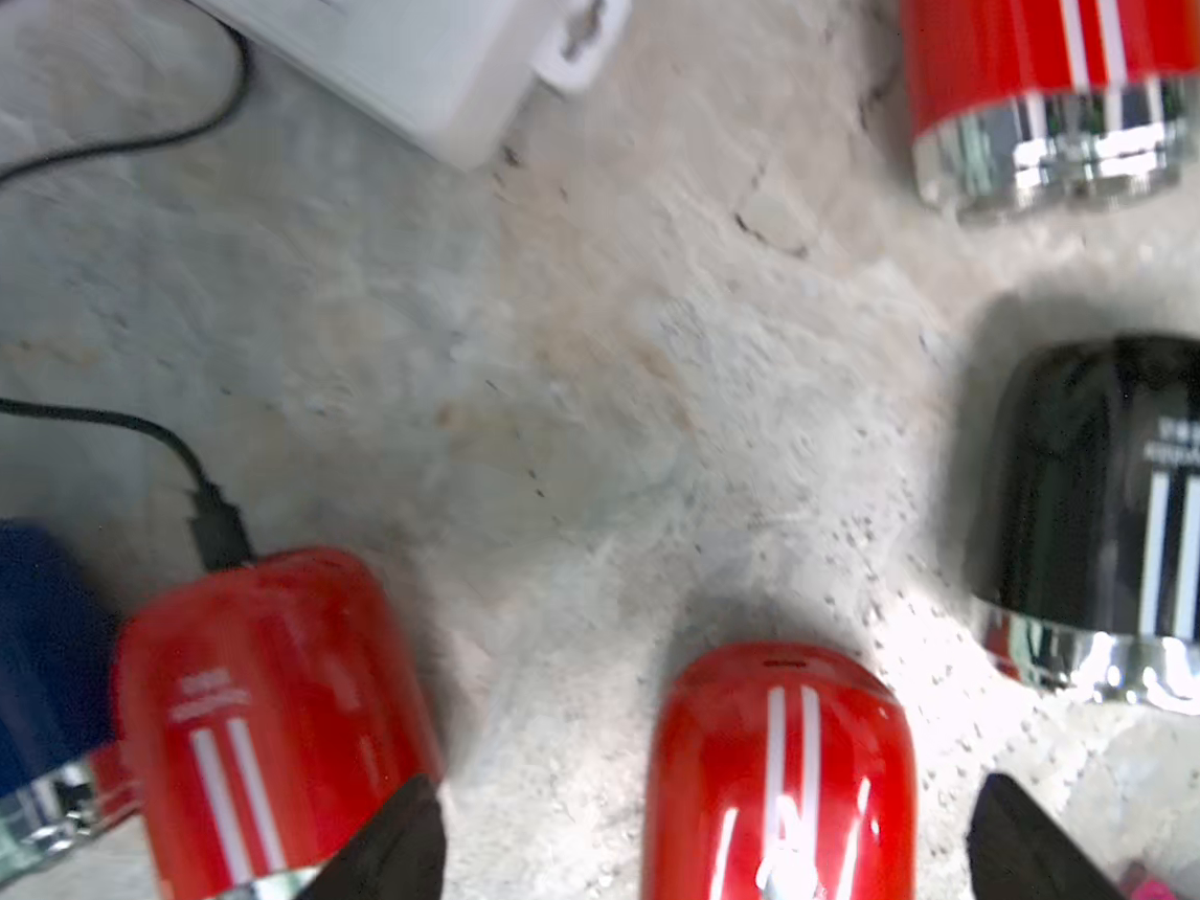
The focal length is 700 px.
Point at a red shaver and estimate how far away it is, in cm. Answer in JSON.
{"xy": [784, 795], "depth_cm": 13.4}
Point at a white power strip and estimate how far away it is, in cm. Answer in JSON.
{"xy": [428, 15], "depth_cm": 13.2}
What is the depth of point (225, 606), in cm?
13.6
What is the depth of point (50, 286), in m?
0.163
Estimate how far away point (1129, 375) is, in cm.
13.6
